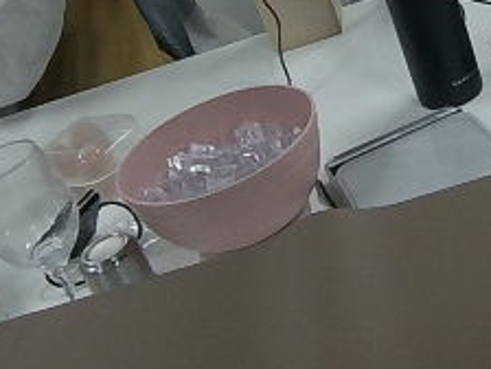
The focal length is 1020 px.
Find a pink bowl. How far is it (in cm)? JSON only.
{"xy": [220, 220], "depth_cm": 86.8}
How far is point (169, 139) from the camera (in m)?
1.003
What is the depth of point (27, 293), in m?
0.992
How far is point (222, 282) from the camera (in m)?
0.721
